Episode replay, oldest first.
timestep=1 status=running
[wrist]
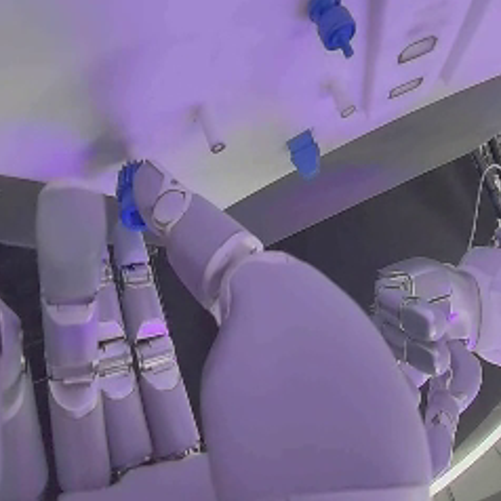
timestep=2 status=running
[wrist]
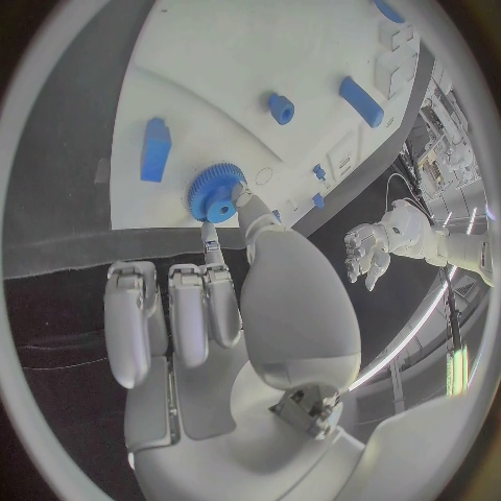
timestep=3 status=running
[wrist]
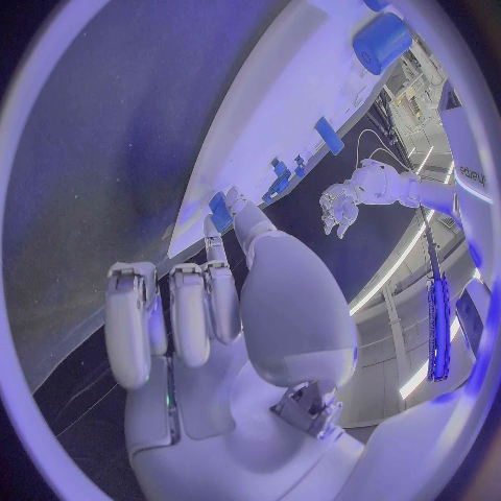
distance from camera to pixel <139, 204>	0.073 m
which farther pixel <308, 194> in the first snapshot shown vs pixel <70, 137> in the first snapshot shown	Pixel <308, 194> in the first snapshot shown
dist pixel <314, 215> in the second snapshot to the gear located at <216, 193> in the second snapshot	0.391 m
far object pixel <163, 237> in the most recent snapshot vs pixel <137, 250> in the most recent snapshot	Pixel <163, 237> in the most recent snapshot
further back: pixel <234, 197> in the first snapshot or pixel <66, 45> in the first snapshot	Pixel <234, 197> in the first snapshot
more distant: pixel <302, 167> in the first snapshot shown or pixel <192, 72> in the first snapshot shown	Pixel <302, 167> in the first snapshot shown
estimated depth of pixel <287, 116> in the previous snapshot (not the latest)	0.068 m
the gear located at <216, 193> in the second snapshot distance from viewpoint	0.113 m
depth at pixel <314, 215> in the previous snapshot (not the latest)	0.413 m
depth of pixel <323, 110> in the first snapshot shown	0.177 m
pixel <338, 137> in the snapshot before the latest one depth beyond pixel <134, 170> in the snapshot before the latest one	0.069 m
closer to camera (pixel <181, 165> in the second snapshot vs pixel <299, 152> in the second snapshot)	Pixel <181, 165> in the second snapshot
